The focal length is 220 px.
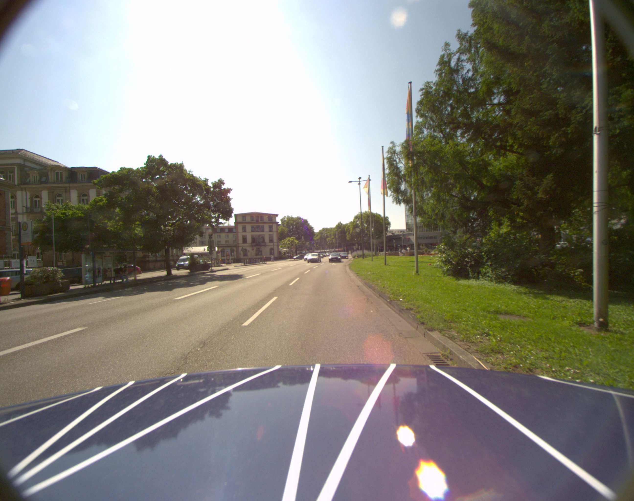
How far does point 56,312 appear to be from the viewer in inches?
310

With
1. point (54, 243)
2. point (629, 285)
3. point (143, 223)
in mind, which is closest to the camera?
point (629, 285)

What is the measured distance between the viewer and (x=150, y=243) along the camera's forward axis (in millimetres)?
18586

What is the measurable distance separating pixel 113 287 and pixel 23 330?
30.8 ft

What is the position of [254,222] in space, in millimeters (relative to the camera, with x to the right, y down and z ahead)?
(-21666, -10098, 75213)

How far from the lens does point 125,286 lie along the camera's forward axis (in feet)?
45.7

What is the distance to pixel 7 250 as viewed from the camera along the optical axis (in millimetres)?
23940

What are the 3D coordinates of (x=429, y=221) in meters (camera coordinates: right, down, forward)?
(7.47, -2.09, 14.96)

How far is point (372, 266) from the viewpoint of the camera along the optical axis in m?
19.6

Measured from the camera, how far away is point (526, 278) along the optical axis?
7.22 metres

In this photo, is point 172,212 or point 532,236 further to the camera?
point 172,212

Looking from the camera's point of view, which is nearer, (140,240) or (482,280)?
(482,280)

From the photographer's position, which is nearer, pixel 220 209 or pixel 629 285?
pixel 629 285

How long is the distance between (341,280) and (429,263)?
34.8 feet

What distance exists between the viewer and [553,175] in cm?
666

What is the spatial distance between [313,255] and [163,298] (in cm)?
2767

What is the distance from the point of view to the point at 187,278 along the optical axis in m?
19.0

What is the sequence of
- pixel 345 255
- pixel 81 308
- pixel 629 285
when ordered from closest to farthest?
pixel 629 285, pixel 81 308, pixel 345 255

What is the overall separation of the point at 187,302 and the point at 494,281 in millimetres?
11057

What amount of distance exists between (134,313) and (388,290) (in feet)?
27.5

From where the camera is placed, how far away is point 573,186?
22.0 feet

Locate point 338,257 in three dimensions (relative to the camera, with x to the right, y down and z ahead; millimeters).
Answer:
(3031, 753, 33649)

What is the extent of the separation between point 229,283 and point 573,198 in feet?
48.2
